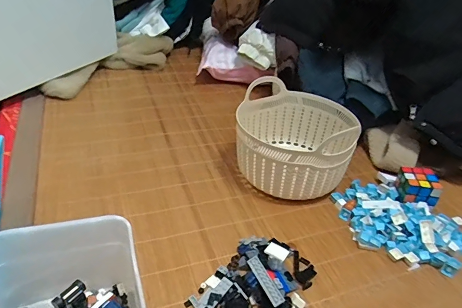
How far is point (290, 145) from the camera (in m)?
0.643
